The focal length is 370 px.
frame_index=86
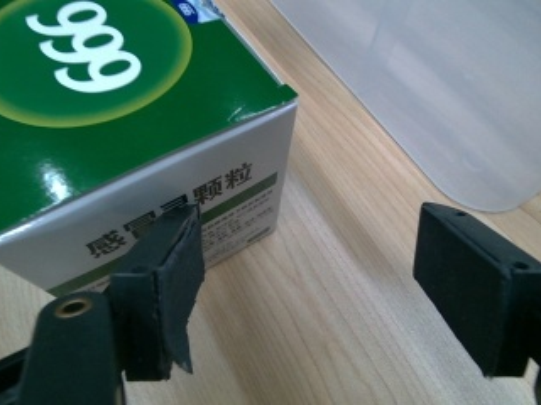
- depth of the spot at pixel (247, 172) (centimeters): 9
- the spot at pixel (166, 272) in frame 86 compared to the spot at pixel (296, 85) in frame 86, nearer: spot at pixel (166, 272) in frame 86
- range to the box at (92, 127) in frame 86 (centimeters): 8
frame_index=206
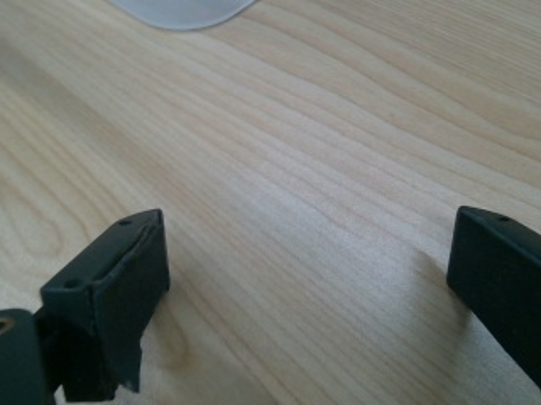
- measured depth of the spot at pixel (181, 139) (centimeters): 13
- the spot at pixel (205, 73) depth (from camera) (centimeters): 14
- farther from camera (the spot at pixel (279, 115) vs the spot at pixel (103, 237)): spot at pixel (279, 115)
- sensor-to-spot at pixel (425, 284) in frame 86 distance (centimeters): 10
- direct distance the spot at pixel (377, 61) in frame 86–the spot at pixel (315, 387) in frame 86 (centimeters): 18
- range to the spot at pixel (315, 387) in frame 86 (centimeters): 13
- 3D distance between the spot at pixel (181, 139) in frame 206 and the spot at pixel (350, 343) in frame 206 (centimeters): 8
